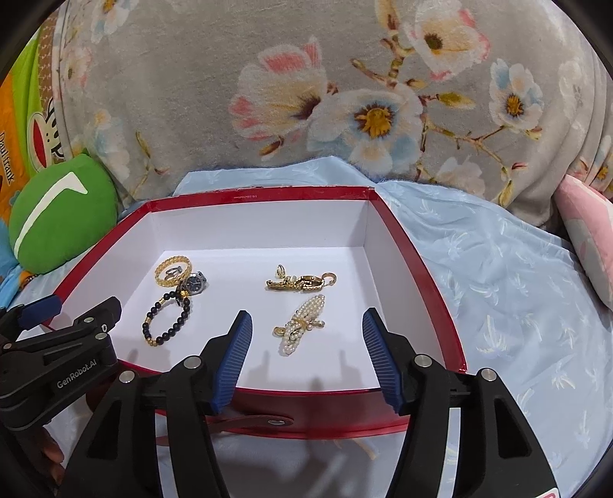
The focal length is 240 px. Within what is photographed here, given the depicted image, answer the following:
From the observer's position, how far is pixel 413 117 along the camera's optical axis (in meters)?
0.34

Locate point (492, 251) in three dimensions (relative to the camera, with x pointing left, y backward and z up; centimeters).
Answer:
(-29.4, -29.7, 1.0)

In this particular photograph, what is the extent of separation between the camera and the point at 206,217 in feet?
1.01

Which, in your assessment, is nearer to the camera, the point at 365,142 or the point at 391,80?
the point at 391,80

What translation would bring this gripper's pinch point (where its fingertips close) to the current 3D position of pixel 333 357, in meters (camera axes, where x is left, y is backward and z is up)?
(-0.021, -0.066, -0.051)

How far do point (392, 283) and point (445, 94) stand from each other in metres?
0.36

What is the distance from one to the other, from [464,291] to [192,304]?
12.37 inches

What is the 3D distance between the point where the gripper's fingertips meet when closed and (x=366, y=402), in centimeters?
5.4

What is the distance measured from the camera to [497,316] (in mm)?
198

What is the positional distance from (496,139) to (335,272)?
1.410ft

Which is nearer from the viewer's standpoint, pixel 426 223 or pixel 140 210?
pixel 140 210

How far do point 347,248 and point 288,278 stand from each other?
103 mm

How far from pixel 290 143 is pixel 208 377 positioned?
42.1cm

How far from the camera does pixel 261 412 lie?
0.351 feet

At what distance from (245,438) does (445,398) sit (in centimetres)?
14.8

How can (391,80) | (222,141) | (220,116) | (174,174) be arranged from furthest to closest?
(174,174)
(222,141)
(220,116)
(391,80)

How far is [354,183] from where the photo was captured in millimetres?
371

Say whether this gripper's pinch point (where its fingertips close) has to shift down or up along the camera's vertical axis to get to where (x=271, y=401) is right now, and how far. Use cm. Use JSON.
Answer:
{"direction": "down", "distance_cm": 3.2}

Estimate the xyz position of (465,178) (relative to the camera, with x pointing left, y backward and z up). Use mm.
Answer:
(-335, -404, 167)

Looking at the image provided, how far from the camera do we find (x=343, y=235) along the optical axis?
32.3 centimetres

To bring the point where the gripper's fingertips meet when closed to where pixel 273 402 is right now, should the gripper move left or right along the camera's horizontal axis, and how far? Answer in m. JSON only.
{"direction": "left", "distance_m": 0.018}

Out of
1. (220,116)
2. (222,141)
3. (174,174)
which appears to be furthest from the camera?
(174,174)

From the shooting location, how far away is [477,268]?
27.4cm

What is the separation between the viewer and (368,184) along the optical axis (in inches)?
14.17

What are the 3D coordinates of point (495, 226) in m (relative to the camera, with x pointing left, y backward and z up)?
(-0.346, -0.334, 0.057)

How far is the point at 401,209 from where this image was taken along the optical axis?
1.081 feet
